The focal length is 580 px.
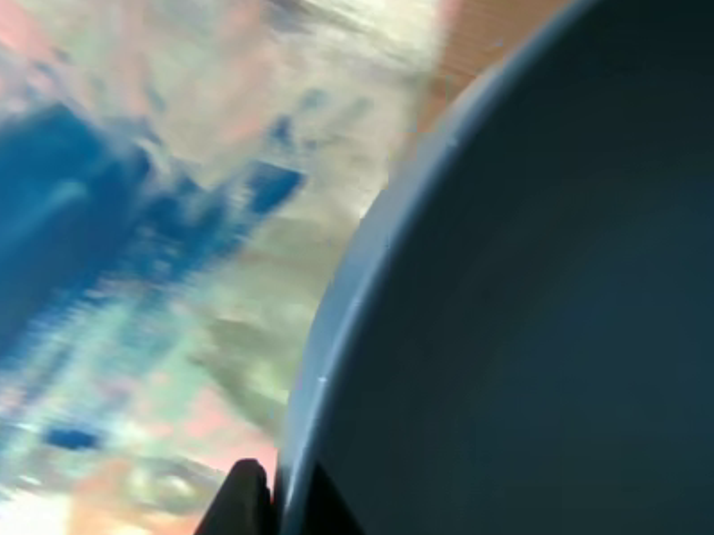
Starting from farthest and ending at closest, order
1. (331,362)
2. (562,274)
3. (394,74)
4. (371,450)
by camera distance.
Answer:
(394,74)
(562,274)
(371,450)
(331,362)

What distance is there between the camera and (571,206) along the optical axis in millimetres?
136

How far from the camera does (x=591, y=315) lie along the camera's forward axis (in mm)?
147

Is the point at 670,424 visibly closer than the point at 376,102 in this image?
Yes

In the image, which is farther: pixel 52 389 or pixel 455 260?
pixel 52 389

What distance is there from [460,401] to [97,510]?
0.664 m

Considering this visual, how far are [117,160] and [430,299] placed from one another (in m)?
0.418

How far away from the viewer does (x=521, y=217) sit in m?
0.130

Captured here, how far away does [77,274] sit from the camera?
50.0cm

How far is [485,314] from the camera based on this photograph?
0.134 meters

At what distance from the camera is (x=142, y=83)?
45.0cm

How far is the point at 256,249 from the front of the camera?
1.861ft

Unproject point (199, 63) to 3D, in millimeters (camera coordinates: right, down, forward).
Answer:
(-128, -166, 462)

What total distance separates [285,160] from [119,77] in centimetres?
16.1

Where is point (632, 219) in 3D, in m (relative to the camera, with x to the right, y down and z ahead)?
(0.063, -0.011, 0.145)

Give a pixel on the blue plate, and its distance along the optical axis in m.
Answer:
(596, 319), 0.148 m

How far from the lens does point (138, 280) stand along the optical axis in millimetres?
528

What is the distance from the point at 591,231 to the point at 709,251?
0.036 meters
